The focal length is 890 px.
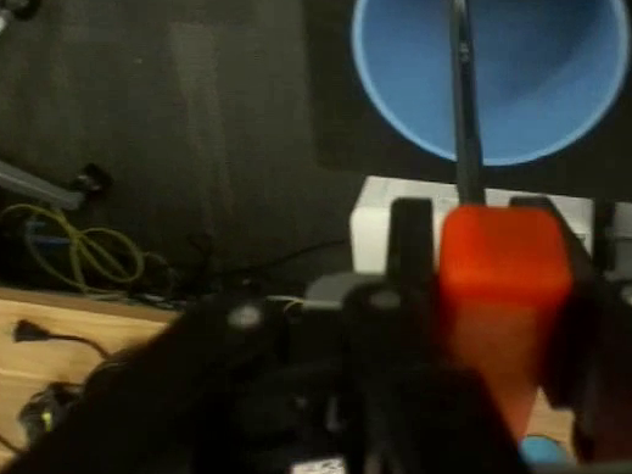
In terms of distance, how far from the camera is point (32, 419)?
1.12m

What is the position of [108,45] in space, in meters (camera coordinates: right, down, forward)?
(-0.381, -0.353, 1.648)

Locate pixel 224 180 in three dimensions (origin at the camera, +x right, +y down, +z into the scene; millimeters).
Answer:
(-180, -111, 1760)

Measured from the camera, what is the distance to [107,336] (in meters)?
1.04

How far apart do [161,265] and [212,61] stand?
0.54m

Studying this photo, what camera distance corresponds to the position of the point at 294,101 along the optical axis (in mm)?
1601

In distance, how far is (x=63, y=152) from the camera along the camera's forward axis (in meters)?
1.84

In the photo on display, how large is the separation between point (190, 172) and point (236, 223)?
0.462ft

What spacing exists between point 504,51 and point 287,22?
118.3 centimetres

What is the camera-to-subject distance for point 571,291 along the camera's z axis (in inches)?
5.40

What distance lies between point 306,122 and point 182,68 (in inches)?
9.74

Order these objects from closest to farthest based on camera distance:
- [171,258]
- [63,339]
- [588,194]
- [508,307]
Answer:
1. [508,307]
2. [588,194]
3. [63,339]
4. [171,258]

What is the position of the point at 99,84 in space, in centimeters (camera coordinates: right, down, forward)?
(-41.3, -29.1, 170.7)

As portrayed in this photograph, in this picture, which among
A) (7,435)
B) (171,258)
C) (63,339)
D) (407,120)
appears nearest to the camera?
(407,120)

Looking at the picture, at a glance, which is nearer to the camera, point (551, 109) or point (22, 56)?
point (551, 109)

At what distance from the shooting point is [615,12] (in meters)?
0.28

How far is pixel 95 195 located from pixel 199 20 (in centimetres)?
50.6

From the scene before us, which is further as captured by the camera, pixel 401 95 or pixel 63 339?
pixel 63 339

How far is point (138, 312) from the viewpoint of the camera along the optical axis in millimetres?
1023

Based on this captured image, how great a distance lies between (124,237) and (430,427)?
1.88 m

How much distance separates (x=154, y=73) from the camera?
1.66m

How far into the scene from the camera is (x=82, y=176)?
1.83m

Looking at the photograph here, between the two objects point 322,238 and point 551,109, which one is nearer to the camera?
point 551,109
